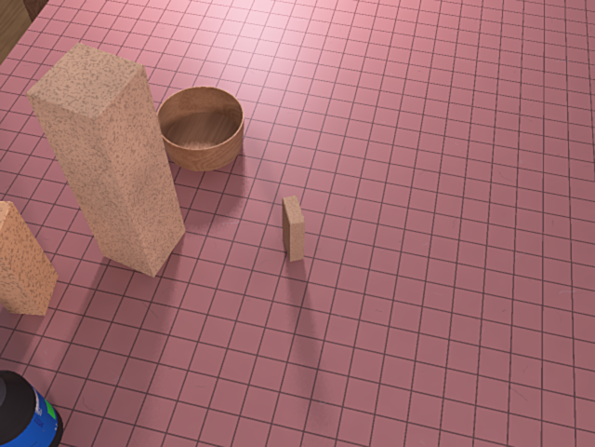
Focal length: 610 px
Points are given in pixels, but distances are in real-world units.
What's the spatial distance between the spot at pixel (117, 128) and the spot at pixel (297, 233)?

0.179 m

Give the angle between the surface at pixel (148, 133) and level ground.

90°

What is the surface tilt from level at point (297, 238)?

90°

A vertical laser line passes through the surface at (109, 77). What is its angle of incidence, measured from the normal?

0°

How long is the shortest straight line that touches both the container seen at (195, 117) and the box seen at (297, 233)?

0.100 m

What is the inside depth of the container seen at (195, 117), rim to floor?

0.033 m

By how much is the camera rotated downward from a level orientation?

56°

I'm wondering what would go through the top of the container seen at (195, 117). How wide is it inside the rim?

0.085 m

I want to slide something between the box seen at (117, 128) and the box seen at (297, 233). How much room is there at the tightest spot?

0.091 m

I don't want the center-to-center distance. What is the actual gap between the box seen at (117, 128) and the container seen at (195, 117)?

0.062 m

